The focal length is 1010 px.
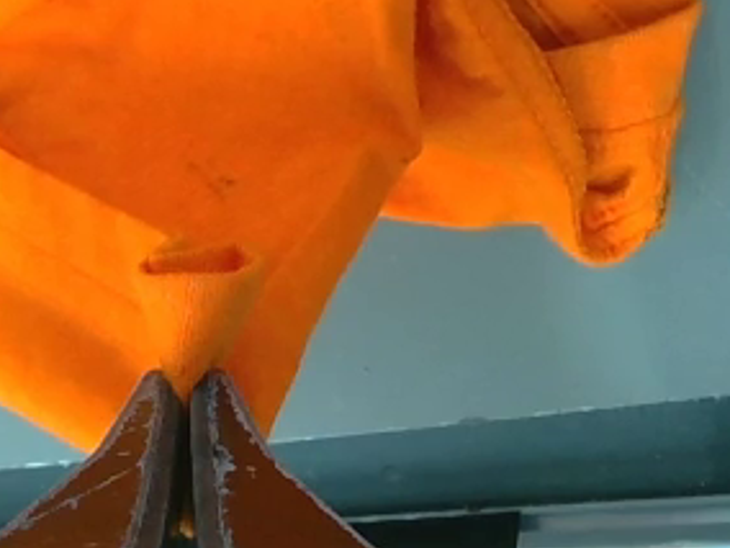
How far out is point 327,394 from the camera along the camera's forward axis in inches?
10.75

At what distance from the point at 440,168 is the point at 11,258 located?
0.309 ft

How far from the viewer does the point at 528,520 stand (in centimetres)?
28.6

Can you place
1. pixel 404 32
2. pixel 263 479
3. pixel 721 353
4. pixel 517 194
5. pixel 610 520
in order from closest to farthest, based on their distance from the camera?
pixel 263 479 < pixel 404 32 < pixel 517 194 < pixel 721 353 < pixel 610 520

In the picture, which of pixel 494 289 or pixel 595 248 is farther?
pixel 494 289

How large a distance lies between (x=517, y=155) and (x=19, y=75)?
11.9 cm

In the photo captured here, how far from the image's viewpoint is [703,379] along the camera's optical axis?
24.1 cm

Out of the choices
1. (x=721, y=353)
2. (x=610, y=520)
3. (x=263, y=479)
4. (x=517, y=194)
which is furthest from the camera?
(x=610, y=520)

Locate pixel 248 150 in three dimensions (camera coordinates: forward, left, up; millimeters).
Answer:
(215, 25, 27)

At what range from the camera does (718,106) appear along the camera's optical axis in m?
0.213

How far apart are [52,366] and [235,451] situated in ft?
0.347

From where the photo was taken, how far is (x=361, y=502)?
0.307 metres

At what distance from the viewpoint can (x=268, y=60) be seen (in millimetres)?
211

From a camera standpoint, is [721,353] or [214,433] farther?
[721,353]

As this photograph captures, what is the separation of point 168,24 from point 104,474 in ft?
0.463

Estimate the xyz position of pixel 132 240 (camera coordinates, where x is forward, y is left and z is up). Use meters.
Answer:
(0.201, 0.048, 0.007)

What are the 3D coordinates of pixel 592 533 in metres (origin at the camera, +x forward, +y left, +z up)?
(0.276, -0.058, -0.068)

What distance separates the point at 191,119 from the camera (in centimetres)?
22.0

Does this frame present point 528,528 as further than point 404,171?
Yes

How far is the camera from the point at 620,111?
201 mm

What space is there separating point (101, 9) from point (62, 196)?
0.150 ft

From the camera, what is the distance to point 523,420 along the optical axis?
0.906 ft

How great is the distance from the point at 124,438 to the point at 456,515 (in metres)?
0.202
